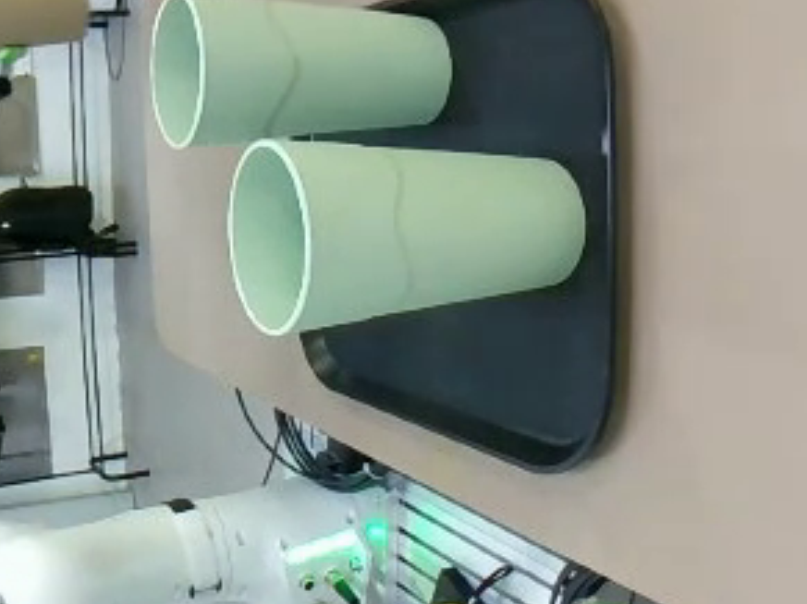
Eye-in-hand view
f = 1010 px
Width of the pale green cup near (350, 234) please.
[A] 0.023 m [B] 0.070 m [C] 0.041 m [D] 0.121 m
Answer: [B] 0.070 m
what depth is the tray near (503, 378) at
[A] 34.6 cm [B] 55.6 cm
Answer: [B] 55.6 cm
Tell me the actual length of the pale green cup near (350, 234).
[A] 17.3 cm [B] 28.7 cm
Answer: [A] 17.3 cm
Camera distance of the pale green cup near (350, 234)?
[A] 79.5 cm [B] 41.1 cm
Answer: [B] 41.1 cm
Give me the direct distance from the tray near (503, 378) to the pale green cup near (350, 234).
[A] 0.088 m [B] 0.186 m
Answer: [B] 0.186 m
